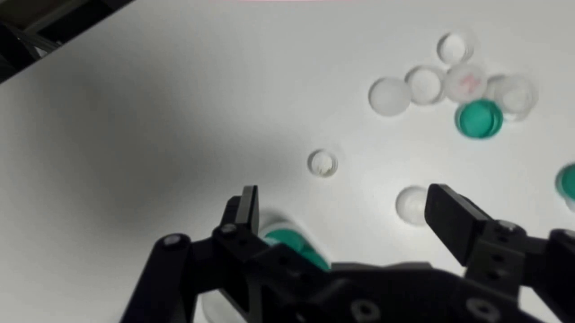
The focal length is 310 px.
distance from camera to the loose whitish caps at (x=389, y=96)	323 mm.
the surface at (x=19, y=202) distance to camera	327 mm.
range to the surface at (x=332, y=275)	85 mm.
